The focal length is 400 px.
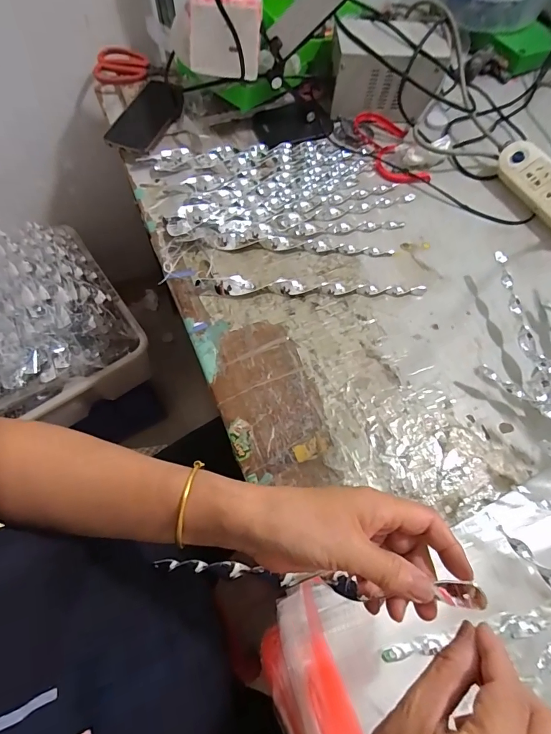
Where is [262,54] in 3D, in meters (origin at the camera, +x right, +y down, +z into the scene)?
(-0.018, -0.437, 0.562)

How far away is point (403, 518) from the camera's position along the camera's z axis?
260mm

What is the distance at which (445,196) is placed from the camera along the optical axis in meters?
0.586

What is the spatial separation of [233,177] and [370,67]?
0.831 ft

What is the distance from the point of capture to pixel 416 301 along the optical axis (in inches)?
20.37

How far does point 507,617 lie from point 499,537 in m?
0.068

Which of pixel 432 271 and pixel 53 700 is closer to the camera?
pixel 53 700

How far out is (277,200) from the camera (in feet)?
1.852

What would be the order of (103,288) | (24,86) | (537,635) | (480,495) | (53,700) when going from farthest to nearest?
1. (103,288)
2. (24,86)
3. (480,495)
4. (537,635)
5. (53,700)

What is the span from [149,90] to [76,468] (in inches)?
23.64

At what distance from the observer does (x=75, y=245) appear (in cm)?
83.8

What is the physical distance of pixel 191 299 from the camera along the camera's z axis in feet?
1.672

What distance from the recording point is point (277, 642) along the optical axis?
35.0 cm

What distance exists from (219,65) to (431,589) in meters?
0.638

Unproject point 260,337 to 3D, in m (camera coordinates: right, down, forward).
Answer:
(-0.019, -0.036, 0.490)

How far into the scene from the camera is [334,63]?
594mm

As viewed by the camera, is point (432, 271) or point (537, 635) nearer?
point (537, 635)

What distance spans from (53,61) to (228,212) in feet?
0.844

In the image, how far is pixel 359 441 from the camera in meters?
0.438

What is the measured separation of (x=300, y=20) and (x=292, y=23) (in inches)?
0.55

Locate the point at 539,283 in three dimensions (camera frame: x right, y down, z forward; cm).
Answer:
(35.1, -11.1, 53.5)

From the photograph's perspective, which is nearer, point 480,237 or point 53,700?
point 53,700

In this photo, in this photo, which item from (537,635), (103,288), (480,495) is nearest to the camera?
(537,635)
